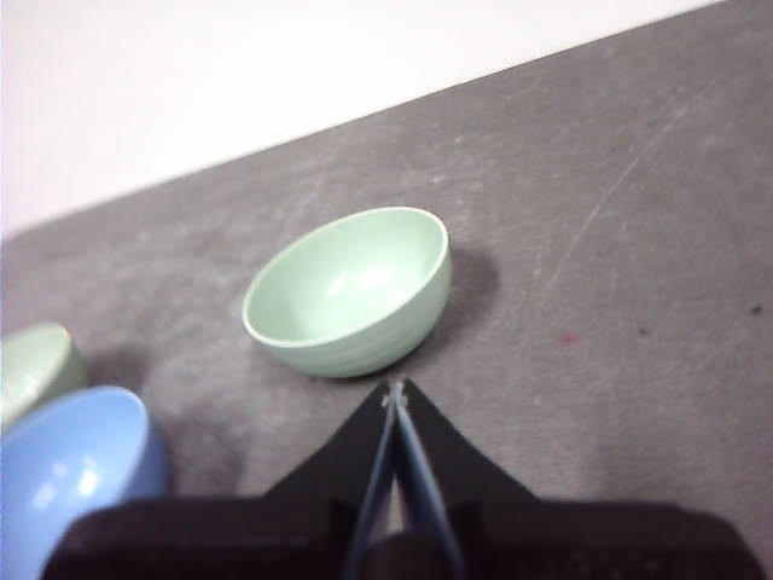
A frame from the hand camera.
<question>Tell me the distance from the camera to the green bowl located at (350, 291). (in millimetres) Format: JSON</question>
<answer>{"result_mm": 389}</answer>
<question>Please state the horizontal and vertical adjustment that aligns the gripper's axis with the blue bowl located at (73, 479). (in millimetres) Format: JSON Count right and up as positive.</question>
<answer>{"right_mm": -197, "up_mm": -158}</answer>
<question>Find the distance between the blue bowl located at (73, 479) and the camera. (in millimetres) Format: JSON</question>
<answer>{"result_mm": 335}</answer>
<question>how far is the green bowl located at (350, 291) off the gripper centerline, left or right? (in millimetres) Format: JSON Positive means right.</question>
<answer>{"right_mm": -32}</answer>
